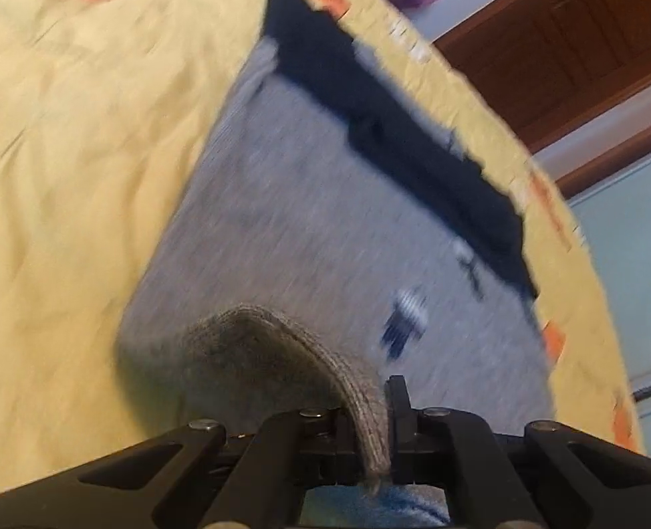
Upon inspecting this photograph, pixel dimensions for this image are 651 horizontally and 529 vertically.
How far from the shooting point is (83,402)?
16.0cm

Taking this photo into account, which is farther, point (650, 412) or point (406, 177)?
point (650, 412)

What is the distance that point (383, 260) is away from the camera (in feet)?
1.15

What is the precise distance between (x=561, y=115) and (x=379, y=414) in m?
2.86

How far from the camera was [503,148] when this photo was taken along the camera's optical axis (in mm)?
803

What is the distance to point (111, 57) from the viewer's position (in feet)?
0.78

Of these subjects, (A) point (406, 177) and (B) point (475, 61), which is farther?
(B) point (475, 61)

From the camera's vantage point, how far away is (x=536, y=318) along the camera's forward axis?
1.738ft

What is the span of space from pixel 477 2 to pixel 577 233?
1752 millimetres

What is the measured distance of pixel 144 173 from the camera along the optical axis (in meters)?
0.23

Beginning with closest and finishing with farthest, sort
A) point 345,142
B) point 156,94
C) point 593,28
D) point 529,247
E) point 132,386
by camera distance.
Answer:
point 132,386
point 156,94
point 345,142
point 529,247
point 593,28

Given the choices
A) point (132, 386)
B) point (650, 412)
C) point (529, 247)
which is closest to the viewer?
point (132, 386)

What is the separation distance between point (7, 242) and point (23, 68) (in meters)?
0.09

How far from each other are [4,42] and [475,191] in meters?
0.46

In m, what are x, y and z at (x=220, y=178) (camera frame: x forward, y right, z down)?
(0.258, -0.056, -0.045)

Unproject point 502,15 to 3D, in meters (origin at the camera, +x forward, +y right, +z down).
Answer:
(2.157, 0.858, -1.248)

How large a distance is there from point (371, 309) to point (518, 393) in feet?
0.66

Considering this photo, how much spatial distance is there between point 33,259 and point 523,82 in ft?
8.85

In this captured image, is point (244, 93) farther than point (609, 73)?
No

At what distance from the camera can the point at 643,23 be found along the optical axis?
200.6 cm

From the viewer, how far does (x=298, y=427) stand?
9.7 centimetres

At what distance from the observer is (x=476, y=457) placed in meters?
0.08

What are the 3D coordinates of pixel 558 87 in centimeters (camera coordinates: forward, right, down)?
(238.5, 124.7, -97.0)
